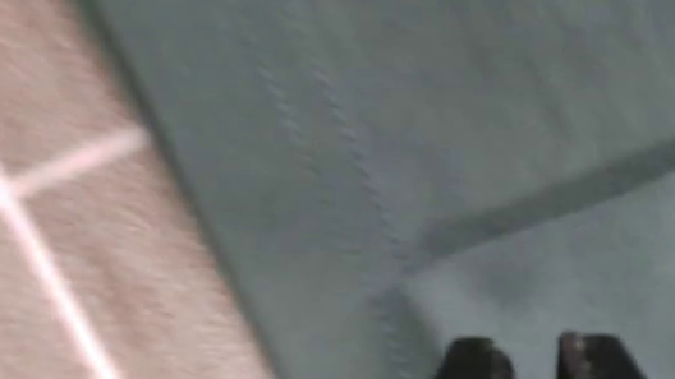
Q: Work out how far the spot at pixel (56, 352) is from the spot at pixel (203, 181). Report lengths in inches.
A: ~1.3 inches
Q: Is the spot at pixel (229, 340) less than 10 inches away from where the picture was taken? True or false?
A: true
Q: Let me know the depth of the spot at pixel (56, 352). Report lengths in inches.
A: ~6.4 inches
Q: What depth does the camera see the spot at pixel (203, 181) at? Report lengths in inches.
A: ~5.9 inches
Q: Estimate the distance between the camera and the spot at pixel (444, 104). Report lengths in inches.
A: ~5.6 inches
